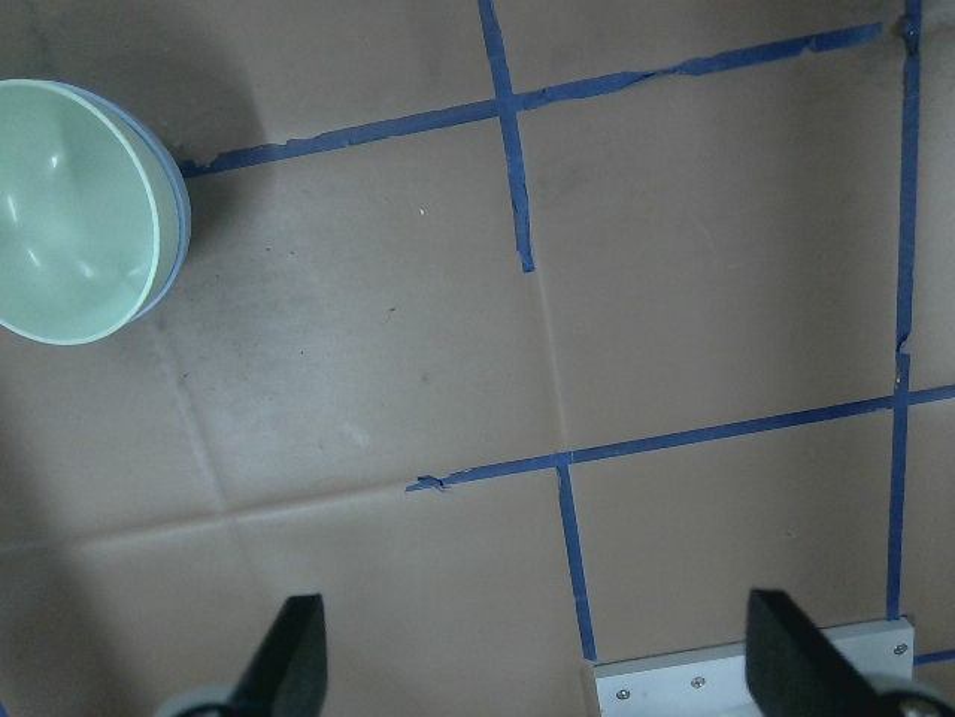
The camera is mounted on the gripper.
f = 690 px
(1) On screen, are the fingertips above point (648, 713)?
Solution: Yes.
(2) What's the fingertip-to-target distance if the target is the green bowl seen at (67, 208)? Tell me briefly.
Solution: 39.4 cm, roughly.
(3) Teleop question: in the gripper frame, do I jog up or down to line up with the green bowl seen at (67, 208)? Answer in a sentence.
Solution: It's up.
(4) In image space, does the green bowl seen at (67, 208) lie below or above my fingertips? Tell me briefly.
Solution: In the photo, the green bowl seen at (67, 208) is above the fingertips.
